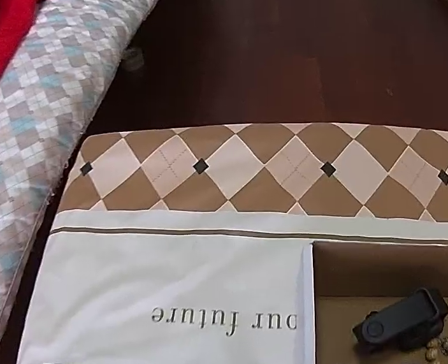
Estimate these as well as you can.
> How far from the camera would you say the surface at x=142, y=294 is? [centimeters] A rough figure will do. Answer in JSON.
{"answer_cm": 29}
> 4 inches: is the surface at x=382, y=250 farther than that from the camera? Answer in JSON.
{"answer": true}
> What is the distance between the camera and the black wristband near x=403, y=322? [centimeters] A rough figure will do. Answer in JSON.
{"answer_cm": 21}
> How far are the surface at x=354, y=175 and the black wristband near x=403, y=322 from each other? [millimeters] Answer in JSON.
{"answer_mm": 172}
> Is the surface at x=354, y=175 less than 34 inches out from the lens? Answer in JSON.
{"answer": true}
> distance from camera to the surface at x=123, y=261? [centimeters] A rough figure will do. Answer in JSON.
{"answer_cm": 31}
